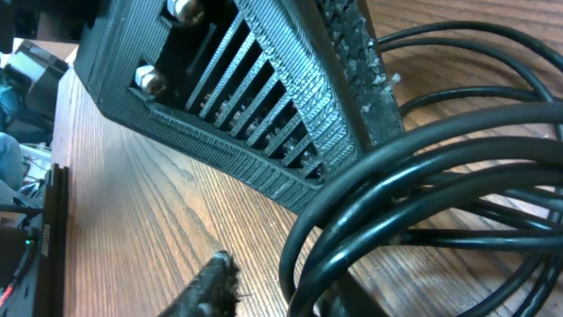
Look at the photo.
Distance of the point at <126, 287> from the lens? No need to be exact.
0.26 m
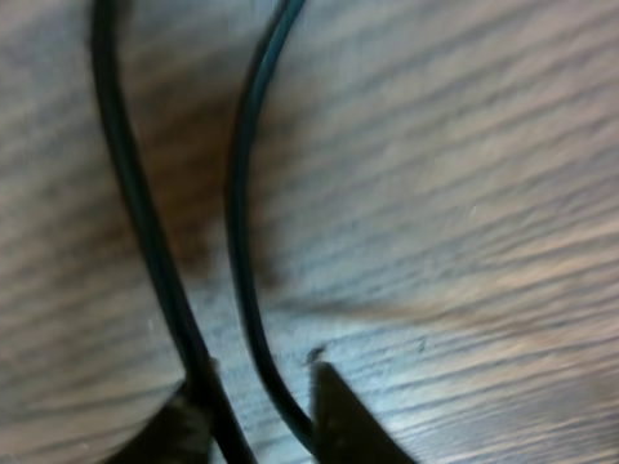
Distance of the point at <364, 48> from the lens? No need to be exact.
0.10 m
